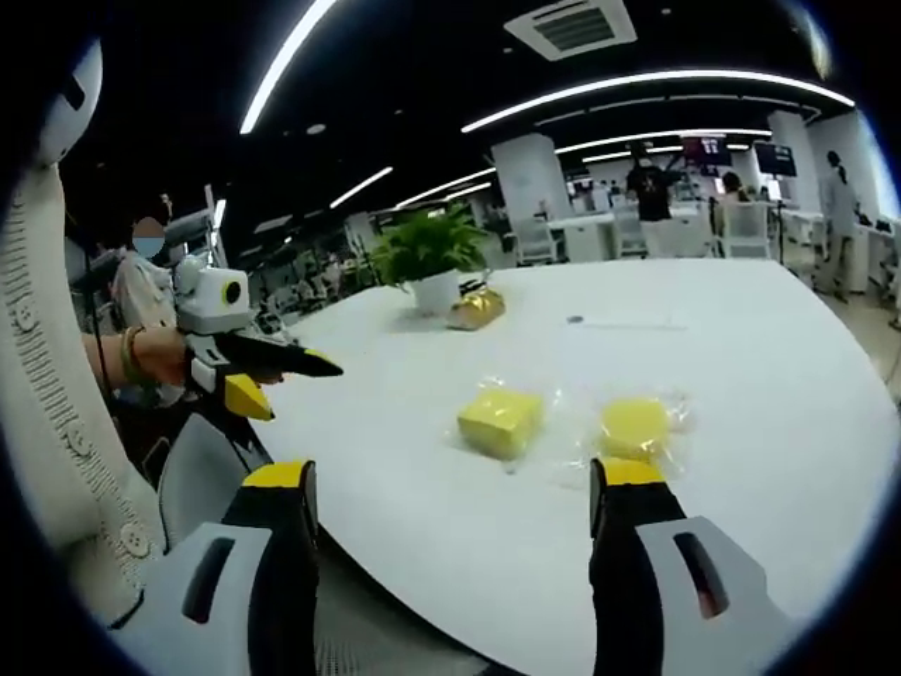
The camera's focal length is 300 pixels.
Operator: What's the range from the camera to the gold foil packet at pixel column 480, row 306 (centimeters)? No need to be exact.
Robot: 74 centimeters
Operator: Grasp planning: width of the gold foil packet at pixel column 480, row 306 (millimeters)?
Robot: 89 millimeters
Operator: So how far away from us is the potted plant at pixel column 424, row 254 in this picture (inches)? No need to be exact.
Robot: 31 inches
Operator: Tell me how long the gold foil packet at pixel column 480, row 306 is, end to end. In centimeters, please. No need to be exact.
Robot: 15 centimeters
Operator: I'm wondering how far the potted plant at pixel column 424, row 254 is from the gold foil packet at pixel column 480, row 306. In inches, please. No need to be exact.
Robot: 9 inches
